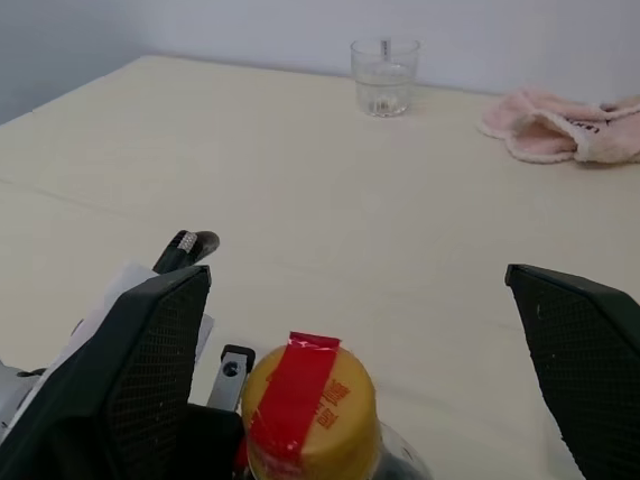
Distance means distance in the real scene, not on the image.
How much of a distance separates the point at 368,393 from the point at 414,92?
0.589 metres

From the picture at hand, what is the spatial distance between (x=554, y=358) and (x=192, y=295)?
7.2 cm

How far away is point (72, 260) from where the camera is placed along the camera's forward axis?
39.5 cm

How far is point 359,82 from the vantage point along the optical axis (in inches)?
22.11

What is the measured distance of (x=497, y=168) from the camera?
0.466m

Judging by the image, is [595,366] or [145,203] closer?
[595,366]

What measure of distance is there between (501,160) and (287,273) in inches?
10.77

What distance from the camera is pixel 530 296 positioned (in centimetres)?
9.5

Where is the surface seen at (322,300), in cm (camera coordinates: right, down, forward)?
(0.2, 4.6, 33.9)

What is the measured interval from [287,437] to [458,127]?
1.690ft

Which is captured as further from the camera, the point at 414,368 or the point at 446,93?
the point at 446,93

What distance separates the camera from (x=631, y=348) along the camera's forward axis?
6.5 cm

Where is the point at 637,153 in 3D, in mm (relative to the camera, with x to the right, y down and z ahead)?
(321, -88, 447)

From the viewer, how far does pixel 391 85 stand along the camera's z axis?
546 millimetres

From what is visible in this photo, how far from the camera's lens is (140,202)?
1.501 ft

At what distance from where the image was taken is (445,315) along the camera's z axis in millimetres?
319
